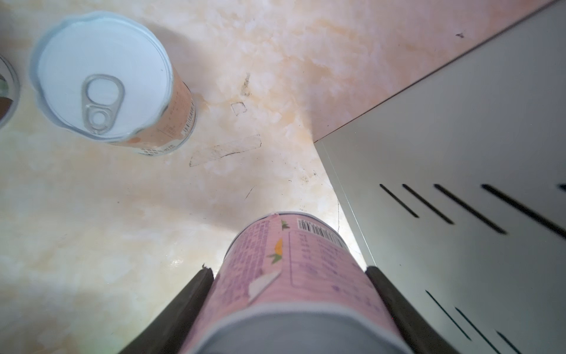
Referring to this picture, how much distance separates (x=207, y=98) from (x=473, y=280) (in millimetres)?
223

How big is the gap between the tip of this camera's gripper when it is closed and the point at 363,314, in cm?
4.7

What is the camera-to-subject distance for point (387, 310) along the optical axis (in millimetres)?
68

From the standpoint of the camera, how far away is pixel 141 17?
18.2 cm

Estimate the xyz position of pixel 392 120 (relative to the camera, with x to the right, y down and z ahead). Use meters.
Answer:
(0.056, -0.024, 0.104)

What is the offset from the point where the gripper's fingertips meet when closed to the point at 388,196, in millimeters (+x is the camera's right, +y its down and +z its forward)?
(69, -34, 37)

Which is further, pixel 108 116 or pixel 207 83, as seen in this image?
pixel 207 83

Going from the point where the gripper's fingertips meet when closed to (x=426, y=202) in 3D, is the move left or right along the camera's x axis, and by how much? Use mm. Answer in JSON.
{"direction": "right", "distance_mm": 76}

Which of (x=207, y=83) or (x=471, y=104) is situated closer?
(x=471, y=104)

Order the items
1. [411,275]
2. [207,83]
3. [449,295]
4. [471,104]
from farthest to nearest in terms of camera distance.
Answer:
[207,83], [411,275], [449,295], [471,104]

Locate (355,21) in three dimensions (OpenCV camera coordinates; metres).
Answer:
(0.080, -0.159, 0.229)

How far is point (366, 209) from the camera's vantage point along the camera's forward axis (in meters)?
0.164

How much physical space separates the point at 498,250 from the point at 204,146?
0.201 meters

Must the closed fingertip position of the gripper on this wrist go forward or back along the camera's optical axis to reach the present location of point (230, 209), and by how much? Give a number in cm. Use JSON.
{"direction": "forward", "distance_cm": 9.2}

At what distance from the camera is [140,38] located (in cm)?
12.4

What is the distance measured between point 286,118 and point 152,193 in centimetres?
13.9

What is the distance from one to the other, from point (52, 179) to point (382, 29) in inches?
13.92

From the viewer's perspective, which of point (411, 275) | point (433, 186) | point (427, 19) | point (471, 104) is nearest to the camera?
point (471, 104)

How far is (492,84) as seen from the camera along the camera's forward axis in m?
0.062

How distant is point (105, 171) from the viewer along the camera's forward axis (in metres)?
0.168

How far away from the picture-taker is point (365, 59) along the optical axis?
22.8cm

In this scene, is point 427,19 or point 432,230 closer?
point 432,230

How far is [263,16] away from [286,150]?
0.436 feet

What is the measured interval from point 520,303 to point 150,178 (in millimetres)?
240

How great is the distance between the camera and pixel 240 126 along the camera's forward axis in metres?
0.194

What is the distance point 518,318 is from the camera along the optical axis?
86mm

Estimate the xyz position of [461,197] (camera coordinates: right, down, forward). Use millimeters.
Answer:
(77, 12, 87)
